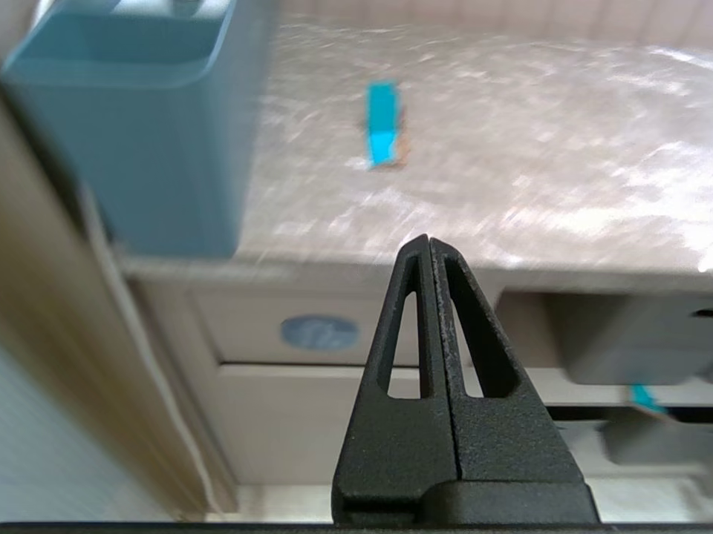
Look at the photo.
[request] Say the depth of the built-in trash bin seen at (321, 332). Measure in centimeters. Reply in plain English.
[reply] Looks like 64.4 centimetres.
[request] Which has the larger depth value, pixel (692, 47) or the turquoise-and-tan scrap seen at (382, 134)? Reply in plain English.
[reply] Pixel (692, 47) is the farther one.
[request] How far off is the turquoise-and-tan scrap seen at (382, 134) from the built-in trash bin seen at (321, 332), in centimeters? Reply in plain English.
[reply] Just about 26.3 centimetres.
[request] Answer this for the image: pixel (217, 182) closer to the camera than pixel (208, 393)? Yes or no?
[reply] yes
[request] What's the camera depth reading for pixel (625, 167), in centimeters? Reply in plain English.
[reply] Pixel (625, 167) sits about 57.4 centimetres away.
[request] which is nearer, pixel (191, 392) or pixel (694, 251)
Reply in plain English.
[reply] Going with pixel (694, 251).
[request] Is pixel (668, 475) less than 300 centimetres out from the lens? Yes or no?
[reply] yes
